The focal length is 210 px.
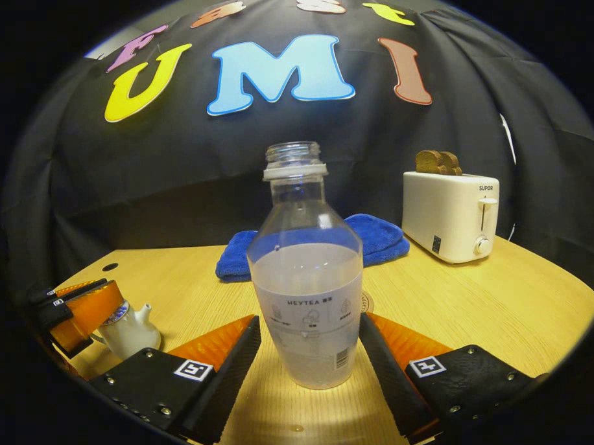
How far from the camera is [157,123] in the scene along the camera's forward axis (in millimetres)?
391

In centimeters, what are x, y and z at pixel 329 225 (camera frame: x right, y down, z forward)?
(1.5, 0.2, 9.6)

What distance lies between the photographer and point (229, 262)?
321 millimetres

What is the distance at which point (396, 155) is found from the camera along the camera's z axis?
0.445 metres

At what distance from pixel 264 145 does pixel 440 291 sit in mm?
450

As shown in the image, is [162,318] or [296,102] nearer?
[162,318]

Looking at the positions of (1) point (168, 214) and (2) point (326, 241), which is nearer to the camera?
(2) point (326, 241)

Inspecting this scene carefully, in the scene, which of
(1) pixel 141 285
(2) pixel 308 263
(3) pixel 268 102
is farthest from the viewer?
(3) pixel 268 102

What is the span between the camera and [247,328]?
0.118m

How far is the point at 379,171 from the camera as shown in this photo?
1.489 feet

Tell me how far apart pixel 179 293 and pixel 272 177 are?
299 millimetres

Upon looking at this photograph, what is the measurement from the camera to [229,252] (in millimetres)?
351

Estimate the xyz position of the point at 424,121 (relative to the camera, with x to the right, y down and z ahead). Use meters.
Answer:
(0.343, -0.320, 0.425)

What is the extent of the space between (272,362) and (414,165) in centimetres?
54.4

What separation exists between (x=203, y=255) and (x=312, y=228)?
418mm

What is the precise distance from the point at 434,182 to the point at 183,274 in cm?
49.4

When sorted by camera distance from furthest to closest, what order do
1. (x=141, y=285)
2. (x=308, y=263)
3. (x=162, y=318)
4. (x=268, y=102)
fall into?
(x=268, y=102) → (x=141, y=285) → (x=162, y=318) → (x=308, y=263)

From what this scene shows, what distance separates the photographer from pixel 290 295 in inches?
3.44

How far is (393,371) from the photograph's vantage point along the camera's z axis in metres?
0.064

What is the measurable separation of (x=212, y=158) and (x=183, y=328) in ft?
1.289

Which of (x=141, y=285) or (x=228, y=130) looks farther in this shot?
(x=228, y=130)

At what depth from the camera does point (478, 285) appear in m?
0.199

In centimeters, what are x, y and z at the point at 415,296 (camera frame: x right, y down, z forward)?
(15.2, 10.9, 22.1)
